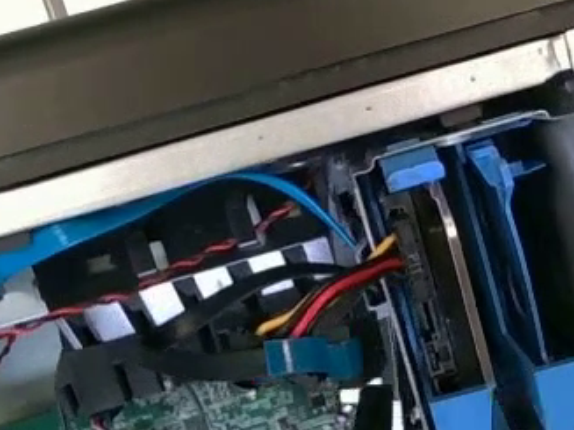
### Would you say the disk @ (436, 297) or point (116, 427) is farther from the camera?
point (116, 427)

### Which is the closer of the two, point (153, 229) or point (566, 130)?
point (566, 130)

### between point (74, 399) and point (181, 404) which is further from camera
point (181, 404)

